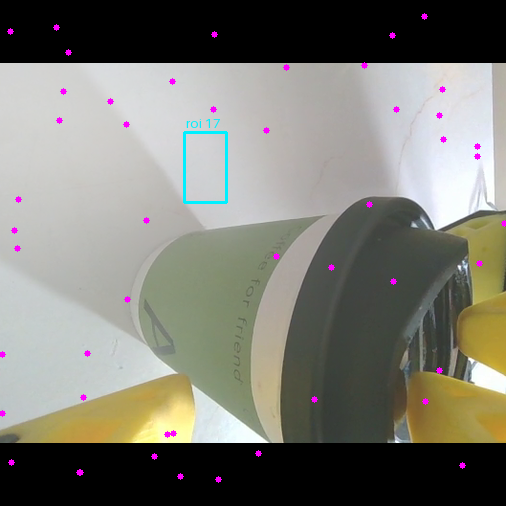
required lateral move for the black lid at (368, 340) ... right
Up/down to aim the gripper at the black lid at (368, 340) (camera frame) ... up
